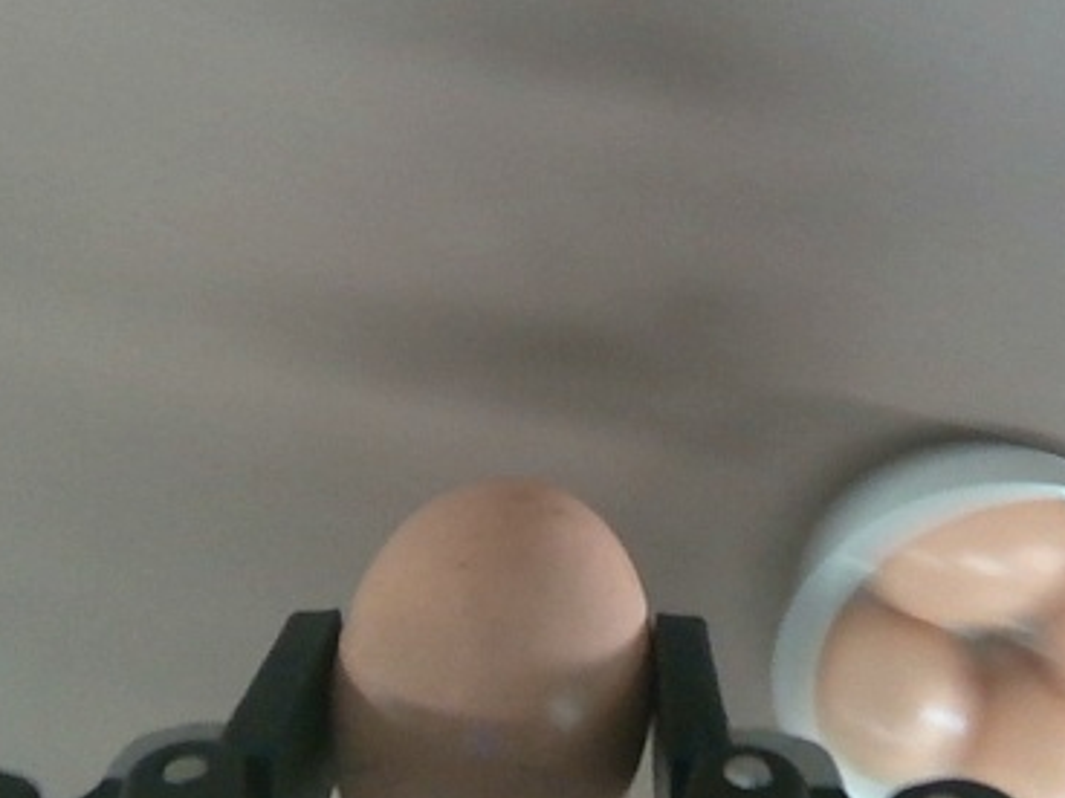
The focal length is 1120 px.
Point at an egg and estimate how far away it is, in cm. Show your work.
Position in the image: (490, 686)
Endpoints: (334, 696), (646, 696)
Size in pixels = 646 - 334 = 312 px
Real size ≈ 3.9 cm
Distance = focal length * real size / size in pixels = 1120 * 3.9 / 312 = 14.0 cm
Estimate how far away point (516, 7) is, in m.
0.29
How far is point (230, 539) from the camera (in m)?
0.35
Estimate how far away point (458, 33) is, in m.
0.29
